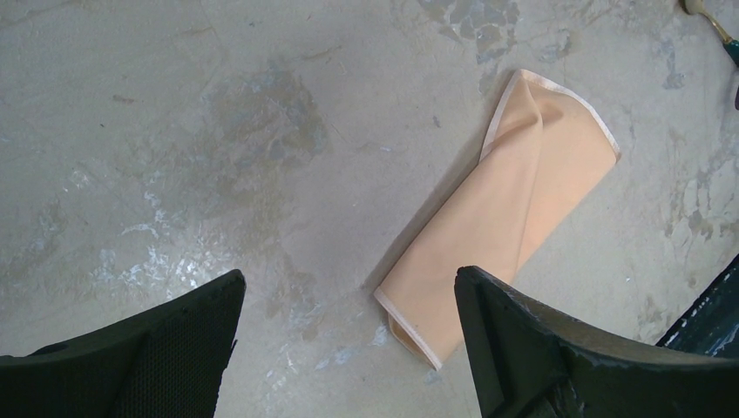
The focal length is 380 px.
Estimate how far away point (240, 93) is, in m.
0.276
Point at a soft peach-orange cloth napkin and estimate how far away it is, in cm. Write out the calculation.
Pixel: (550, 148)
Endpoints: (414, 352), (578, 96)
Span in pixels = √((578 - 414)² + (352 - 96)²) = 304 px
Physical span ≈ 26.5 cm
Depth = focal length × physical span / span in pixels = 380 × 26.5 / 304 = 33.1 cm
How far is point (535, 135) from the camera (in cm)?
31.1
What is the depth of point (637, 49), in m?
0.393
